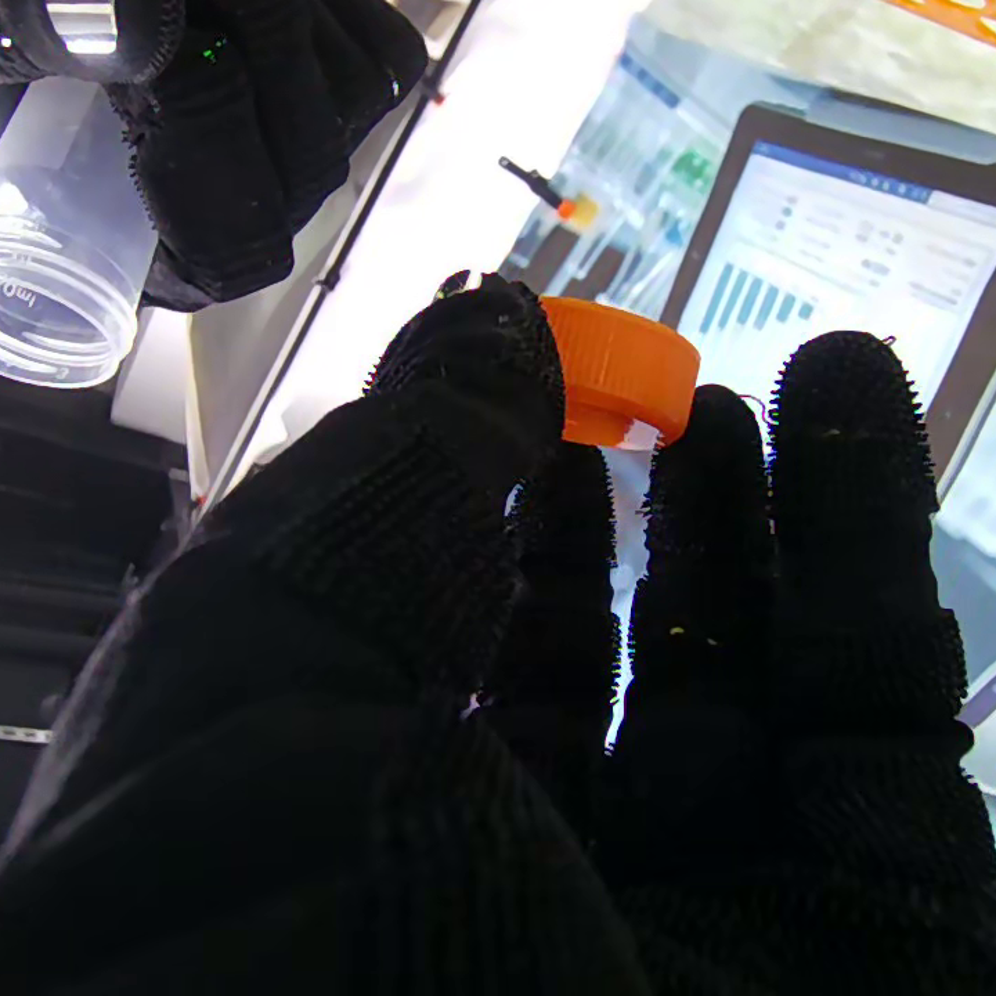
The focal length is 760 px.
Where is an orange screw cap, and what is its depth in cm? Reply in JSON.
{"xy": [619, 374], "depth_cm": 11.6}
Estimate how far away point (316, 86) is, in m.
0.14
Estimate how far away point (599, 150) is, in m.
1.01
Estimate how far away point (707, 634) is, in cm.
12.6
